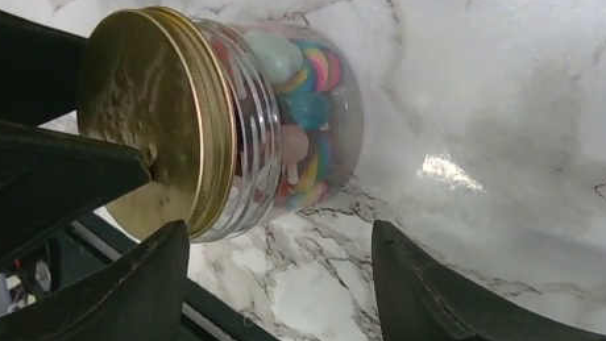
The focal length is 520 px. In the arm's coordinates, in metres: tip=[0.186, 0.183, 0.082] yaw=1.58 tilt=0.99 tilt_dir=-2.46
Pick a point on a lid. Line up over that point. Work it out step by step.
Lid: pixel (154, 88)
Spot straight below the gripper: (408, 197)
Gap right in the picture ≈ -0.045 m
Gap up in the picture ≈ 0.042 m
Picture right, in the arm's axes = (cos(yaw), sin(yaw)) = (cos(1.58), sin(1.58)) = (-0.009, 1.000)
Picture up, in the arm's axes = (-sin(yaw), cos(yaw)) = (-1.000, -0.009)
Move = gap right × picture right + gap up × picture up = -0.045 × (-0.009, 1.000) + 0.042 × (-1.000, -0.009) = (-0.042, -0.045) m
Target = tip + move = (0.186, 0.183) + (-0.042, -0.045) = (0.144, 0.138) m
Distance to move = √((-0.042)² + (-0.045)²) = 0.062 m
Lined up already (within 0.02 m)? 0.062 ≥ 0.02, so no
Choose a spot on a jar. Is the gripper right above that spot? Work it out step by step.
Jar: pixel (241, 115)
Spot straight below the gripper: (408, 197)
Gap right in the picture ≈ -0.019 m
Gap up in the picture ≈ 0.034 m
Picture right, in the arm's axes = (cos(yaw), sin(yaw)) = (cos(1.58), sin(1.58)) = (-0.009, 1.000)
Picture up, in the arm's axes = (-sin(yaw), cos(yaw)) = (-1.000, -0.009)
Move = gap right × picture right + gap up × picture up = -0.019 × (-0.009, 1.000) + 0.034 × (-1.000, -0.009) = (-0.034, -0.019) m
Target = tip + move = (0.186, 0.183) + (-0.034, -0.019) = (0.152, 0.164) m
Distance to move = √((-0.034)² + (-0.019)²) = 0.039 m
Lined up (within 0.02 m)? 0.039 ≥ 0.02, so no
